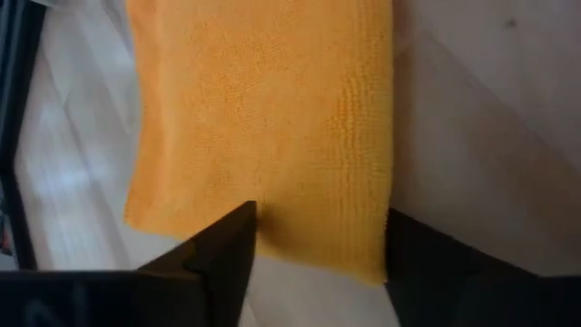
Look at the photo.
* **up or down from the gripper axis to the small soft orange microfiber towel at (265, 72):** up
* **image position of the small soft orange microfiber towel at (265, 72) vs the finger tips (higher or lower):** higher
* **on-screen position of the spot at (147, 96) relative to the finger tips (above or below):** above
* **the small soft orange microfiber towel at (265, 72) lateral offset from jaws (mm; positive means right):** -21
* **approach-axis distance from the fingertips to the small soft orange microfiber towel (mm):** 26
